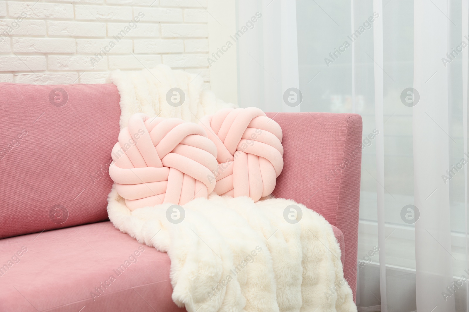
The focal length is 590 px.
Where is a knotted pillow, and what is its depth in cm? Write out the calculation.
Pixel: (163, 162)
Edges: (111, 163), (216, 161)
Apparent span = sqrt((216 - 111)^2 + (163 - 161)^2) = 105 px
True span ≈ 33.5 cm
Distance = focal length * true span / apparent span = 590 * 33.5 / 105 = 188.2 cm
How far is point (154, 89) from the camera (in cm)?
215.3
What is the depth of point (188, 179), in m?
1.893
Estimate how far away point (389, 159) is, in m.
2.173
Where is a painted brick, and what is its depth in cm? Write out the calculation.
Pixel: (47, 78)
Edges: (14, 78), (78, 78)
Apparent span = 78 - 14 = 64 px
True span ≈ 24.3 cm
Distance = focal length * true span / apparent span = 590 * 24.3 / 64 = 224.0 cm
